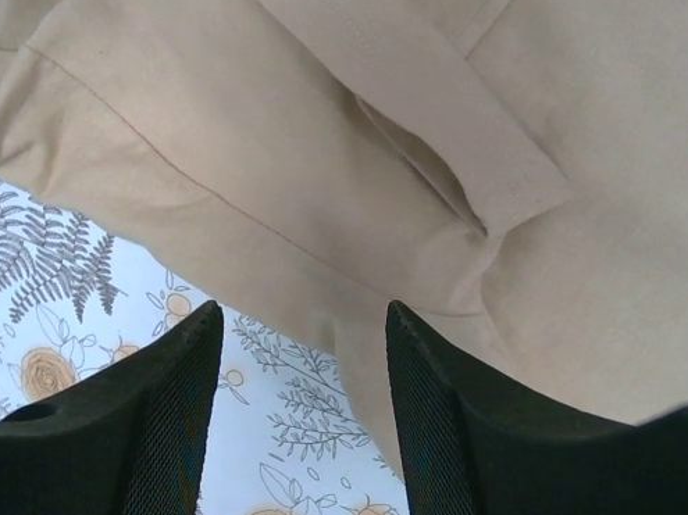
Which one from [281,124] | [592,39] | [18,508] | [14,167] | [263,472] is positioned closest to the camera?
[18,508]

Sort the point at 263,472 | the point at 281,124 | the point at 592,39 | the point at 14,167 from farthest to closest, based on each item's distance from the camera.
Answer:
1. the point at 263,472
2. the point at 14,167
3. the point at 281,124
4. the point at 592,39

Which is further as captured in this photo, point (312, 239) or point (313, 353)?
point (313, 353)

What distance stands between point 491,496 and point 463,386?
26 mm

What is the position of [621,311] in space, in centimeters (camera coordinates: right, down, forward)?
(10.0, 1.9, 20.2)

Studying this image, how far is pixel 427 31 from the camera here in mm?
185

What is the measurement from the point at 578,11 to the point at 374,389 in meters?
0.158

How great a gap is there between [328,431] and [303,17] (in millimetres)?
172

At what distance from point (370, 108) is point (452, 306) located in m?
0.079

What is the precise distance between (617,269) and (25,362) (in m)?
0.288

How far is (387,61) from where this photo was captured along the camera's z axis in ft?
0.618

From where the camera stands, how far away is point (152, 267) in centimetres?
25.0

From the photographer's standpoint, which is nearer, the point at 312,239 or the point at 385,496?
the point at 312,239

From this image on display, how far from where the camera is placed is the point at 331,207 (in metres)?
0.212

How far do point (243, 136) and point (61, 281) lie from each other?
129 millimetres

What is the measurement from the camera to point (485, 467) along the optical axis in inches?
2.56

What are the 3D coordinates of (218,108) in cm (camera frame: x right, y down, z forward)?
(-5.1, -6.0, 21.6)

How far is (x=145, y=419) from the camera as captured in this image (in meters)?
0.077

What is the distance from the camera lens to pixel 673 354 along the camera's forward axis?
0.661 feet

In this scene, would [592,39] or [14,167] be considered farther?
[14,167]

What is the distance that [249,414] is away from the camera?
0.255 metres

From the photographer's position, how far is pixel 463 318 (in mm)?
209

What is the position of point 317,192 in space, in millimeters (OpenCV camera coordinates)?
(-10, -25, 212)
